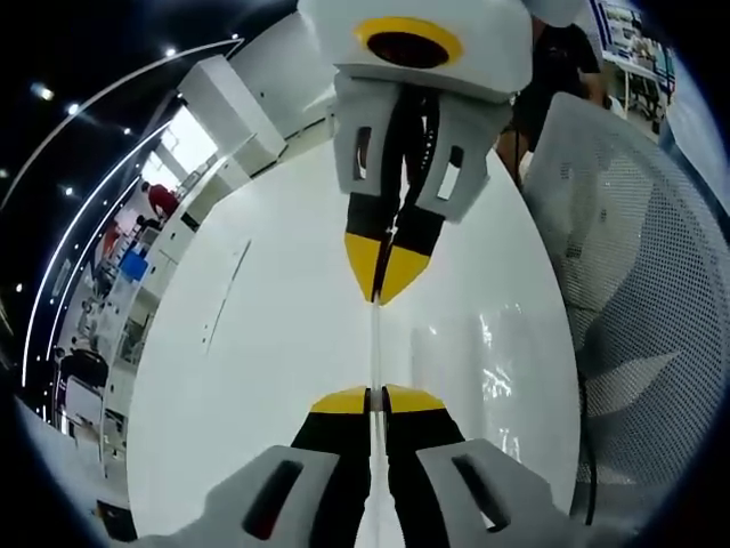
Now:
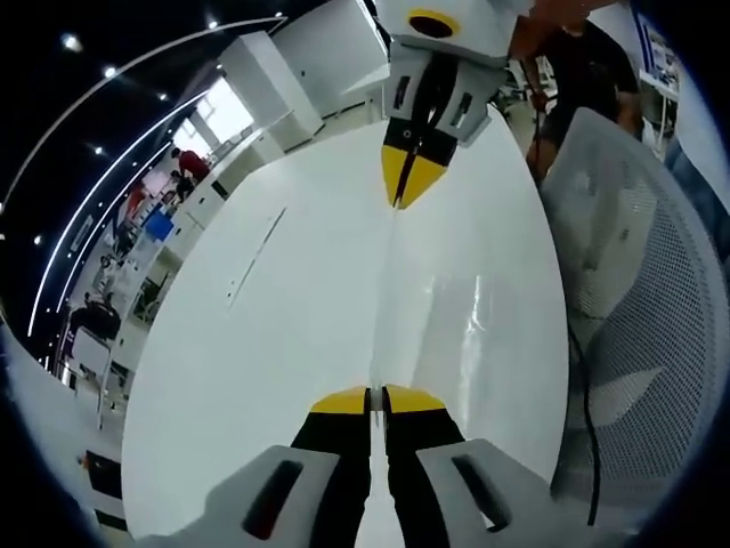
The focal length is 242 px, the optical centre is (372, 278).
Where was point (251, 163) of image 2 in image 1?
[218, 191]
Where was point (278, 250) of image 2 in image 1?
[250, 285]
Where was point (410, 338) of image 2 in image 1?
[401, 372]
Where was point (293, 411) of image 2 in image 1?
hidden
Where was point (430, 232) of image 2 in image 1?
hidden
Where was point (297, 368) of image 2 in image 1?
[285, 414]
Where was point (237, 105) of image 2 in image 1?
[201, 133]
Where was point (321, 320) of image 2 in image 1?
[302, 360]
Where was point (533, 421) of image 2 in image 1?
[547, 440]
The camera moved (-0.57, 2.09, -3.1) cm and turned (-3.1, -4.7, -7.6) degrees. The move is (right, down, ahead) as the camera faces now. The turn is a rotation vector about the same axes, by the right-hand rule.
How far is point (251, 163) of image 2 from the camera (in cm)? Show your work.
In image 1: (218, 191)
Lens distortion: too large to triangulate
Depth by eye ≈ 239.0 cm
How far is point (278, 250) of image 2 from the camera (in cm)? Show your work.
In image 1: (250, 285)
Lens distortion: too large to triangulate
Depth by eye ≈ 49.8 cm
